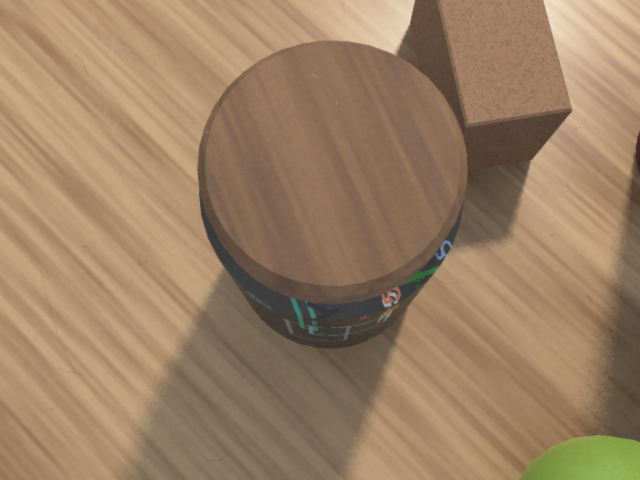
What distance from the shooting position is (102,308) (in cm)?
26.0

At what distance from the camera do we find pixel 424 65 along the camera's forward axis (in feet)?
0.887

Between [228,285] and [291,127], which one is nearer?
[291,127]

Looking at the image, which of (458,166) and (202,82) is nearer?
(458,166)

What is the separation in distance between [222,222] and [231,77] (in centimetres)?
13.8

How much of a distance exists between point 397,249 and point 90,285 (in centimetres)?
14.7

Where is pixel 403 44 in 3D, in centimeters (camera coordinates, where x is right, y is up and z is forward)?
(3.3, 7.6, 28.3)

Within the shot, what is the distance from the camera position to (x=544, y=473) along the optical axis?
0.689ft

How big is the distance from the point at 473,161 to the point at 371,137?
0.359 feet

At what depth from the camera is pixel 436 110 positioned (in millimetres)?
162

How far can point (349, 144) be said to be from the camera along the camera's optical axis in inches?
6.31

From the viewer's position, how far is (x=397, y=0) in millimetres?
288

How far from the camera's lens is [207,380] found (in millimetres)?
253

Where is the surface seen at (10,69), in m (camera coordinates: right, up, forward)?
(-0.120, 0.066, 0.281)

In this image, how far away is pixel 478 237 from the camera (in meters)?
0.265

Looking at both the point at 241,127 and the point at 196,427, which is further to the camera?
the point at 196,427
